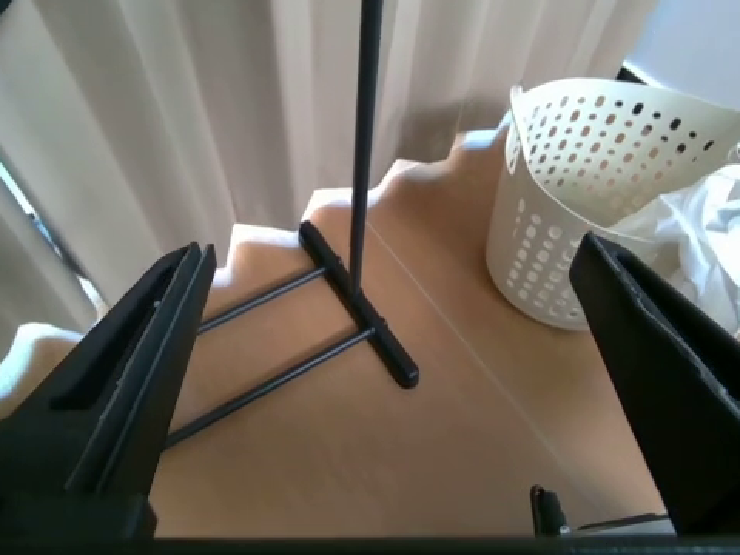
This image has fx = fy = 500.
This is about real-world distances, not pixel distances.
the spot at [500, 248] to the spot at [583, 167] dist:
305mm
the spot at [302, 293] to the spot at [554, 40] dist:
805mm
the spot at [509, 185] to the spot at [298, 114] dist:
387mm
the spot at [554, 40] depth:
1153mm
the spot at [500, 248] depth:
954mm
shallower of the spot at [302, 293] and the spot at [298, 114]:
The spot at [298, 114]
